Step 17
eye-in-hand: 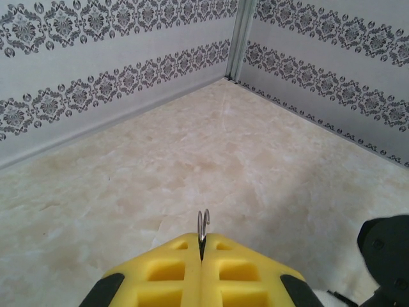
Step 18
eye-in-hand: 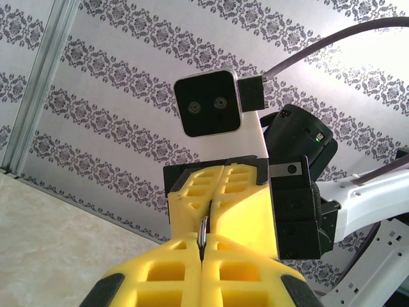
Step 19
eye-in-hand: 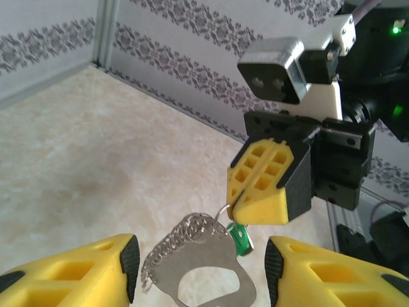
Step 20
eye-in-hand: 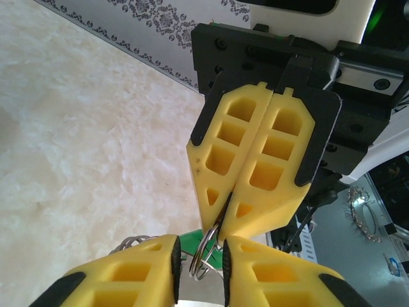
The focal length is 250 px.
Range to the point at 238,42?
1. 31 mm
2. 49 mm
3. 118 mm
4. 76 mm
3.
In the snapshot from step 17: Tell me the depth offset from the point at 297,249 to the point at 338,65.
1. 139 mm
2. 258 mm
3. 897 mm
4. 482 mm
2.
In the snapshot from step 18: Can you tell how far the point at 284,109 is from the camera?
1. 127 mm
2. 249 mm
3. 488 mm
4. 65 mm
2.
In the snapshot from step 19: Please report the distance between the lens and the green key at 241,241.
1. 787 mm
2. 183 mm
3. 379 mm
2.
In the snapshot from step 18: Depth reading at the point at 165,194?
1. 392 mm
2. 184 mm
2.
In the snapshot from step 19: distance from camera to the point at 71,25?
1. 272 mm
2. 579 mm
2.
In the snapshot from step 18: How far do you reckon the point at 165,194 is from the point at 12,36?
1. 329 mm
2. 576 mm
2.
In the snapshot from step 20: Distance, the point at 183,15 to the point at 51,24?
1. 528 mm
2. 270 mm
2.
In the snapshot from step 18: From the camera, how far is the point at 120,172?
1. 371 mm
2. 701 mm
2.
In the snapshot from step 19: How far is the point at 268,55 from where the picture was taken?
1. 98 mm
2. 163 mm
2.
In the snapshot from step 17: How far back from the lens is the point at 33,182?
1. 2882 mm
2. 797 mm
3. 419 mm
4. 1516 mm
3.
